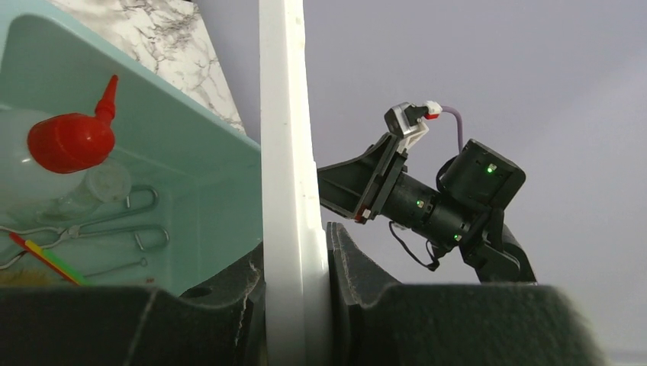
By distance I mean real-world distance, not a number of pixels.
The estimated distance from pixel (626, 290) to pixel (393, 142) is 0.656 metres.
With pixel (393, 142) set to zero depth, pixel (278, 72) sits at -0.244 metres.
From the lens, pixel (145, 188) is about 0.396 metres away.
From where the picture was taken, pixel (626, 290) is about 0.652 metres away.
